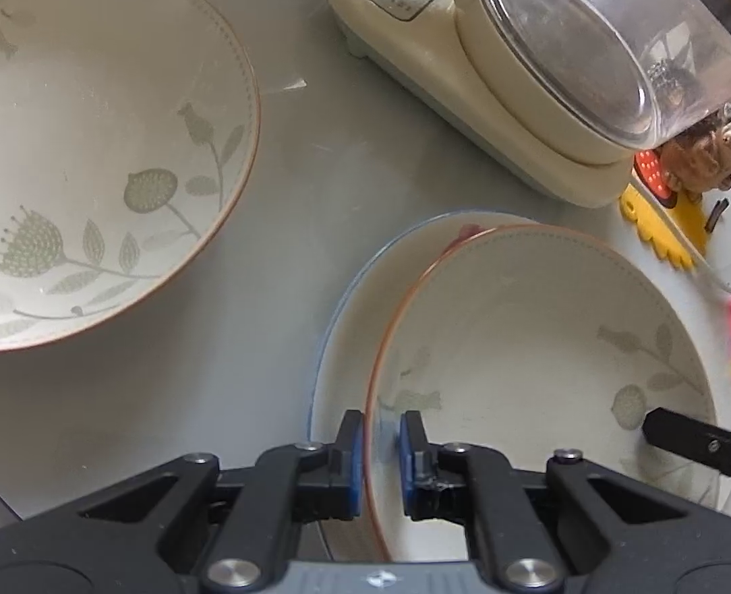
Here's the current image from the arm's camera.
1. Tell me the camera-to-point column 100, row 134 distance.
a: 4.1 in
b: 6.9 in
b
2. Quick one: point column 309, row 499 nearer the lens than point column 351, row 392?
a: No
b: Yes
b
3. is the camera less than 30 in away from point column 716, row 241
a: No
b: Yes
b
